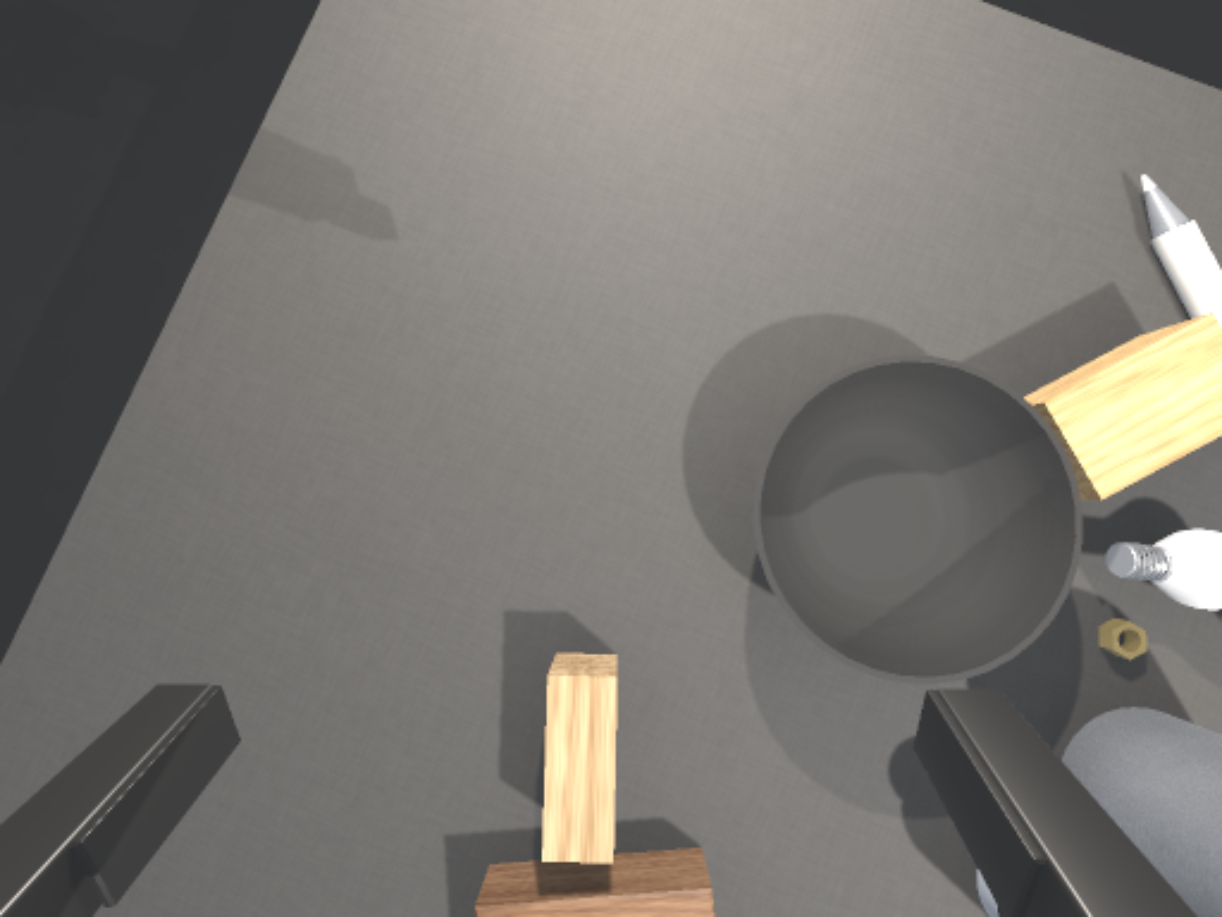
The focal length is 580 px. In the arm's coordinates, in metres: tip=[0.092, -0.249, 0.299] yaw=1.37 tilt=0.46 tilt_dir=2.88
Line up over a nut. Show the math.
Nut: pixel (1132, 641)
Where the gripper would land: (603, 561)
Gap right in the image ≈ 0.260 m
Gap up in the image ≈ -0.041 m
Image right, in the arm's axes = (cos(yaw), sin(yaw)) = (cos(1.37), sin(1.37)) = (0.199, 0.980)
Image up, in the arm's axes = (-sin(yaw), cos(yaw)) = (-0.980, 0.199)
Move = gap right × image right + gap up × image up = 0.260 × (0.199, 0.980) + (-0.041) × (-0.980, 0.199) = (0.092, 0.247) m
Goal = tip + move = (0.092, -0.249) + (0.092, 0.247) = (0.184, -0.002) m
Distance to move = √(0.092² + 0.247²) = 0.264 m
Lined up before the move (within 0.02 m)? 0.264 ≥ 0.02, so no
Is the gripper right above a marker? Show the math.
Marker: pixel (1185, 254)
Where the gripper would land: (603, 561)
Gap right in the image ≈ 0.291 m
Gap up in the image ≈ 0.150 m
Image right, in the arm's axes = (cos(yaw), sin(yaw)) = (cos(1.37), sin(1.37)) = (0.199, 0.980)
Image up, in the arm's axes = (-sin(yaw), cos(yaw)) = (-0.980, 0.199)
Move = gap right × image right + gap up × image up = 0.291 × (0.199, 0.980) + 0.150 × (-0.980, 0.199) = (-0.089, 0.315) m
Goal = tip + move = (0.092, -0.249) + (-0.089, 0.315) = (0.003, 0.066) m
Distance to move = √((-0.089)² + 0.315²) = 0.327 m
Lined up (within 0.02 m)? 0.327 ≥ 0.02, so no
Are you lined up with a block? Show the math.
Block: pixel (581, 758)
Where the gripper would land: (603, 561)
Gap right in the image ≈ -0.009 m
Gap up in the image ≈ -0.080 m
Image right, in the arm's axes = (cos(yaw), sin(yaw)) = (cos(1.37), sin(1.37)) = (0.199, 0.980)
Image up, in the arm's axes = (-sin(yaw), cos(yaw)) = (-0.980, 0.199)
Move = gap right × image right + gap up × image up = -0.009 × (0.199, 0.980) + (-0.080) × (-0.980, 0.199) = (0.077, -0.025) m
Goal = tip + move = (0.092, -0.249) + (0.077, -0.025) = (0.169, -0.274) m
Distance to move = √(0.077² + (-0.025)²) = 0.081 m
Lined up (within 0.02 m)? 0.081 ≥ 0.02, so no
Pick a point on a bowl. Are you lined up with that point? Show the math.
Bowl: pixel (917, 519)
Where the gripper would land: (603, 561)
Gap right in the image ≈ 0.158 m
Gap up in the image ≈ 0.020 m
Image right, in the arm's axes = (cos(yaw), sin(yaw)) = (cos(1.37), sin(1.37)) = (0.199, 0.980)
Image up, in the arm's axes = (-sin(yaw), cos(yaw)) = (-0.980, 0.199)
Move = gap right × image right + gap up × image up = 0.158 × (0.199, 0.980) + 0.020 × (-0.980, 0.199) = (0.012, 0.159) m
Goal = tip + move = (0.092, -0.249) + (0.012, 0.159) = (0.104, -0.090) m
Distance to move = √(0.012² + 0.159²) = 0.159 m
Lined up (within 0.02 m)? 0.159 ≥ 0.02, so no
